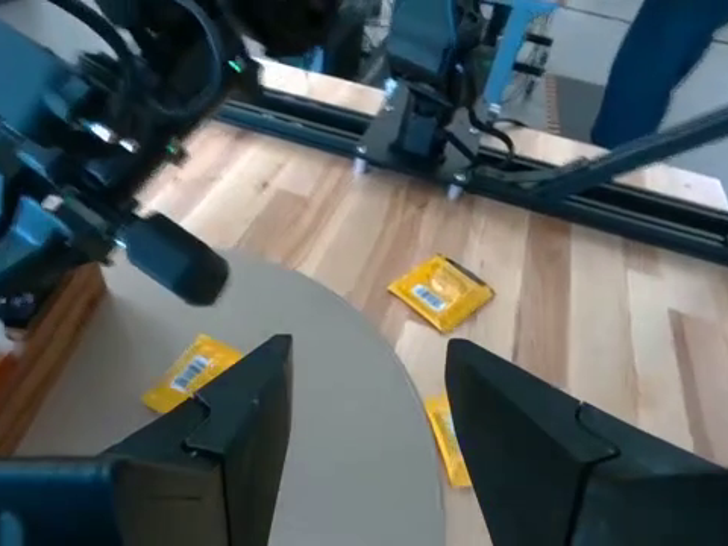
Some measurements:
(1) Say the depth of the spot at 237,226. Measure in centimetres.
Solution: 47cm.
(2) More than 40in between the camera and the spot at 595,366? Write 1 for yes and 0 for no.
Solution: 0
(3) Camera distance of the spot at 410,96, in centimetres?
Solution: 51cm.
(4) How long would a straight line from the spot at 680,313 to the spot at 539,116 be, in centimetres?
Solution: 227cm.
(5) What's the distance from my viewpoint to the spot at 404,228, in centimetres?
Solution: 50cm.
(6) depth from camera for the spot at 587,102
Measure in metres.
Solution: 2.71m.
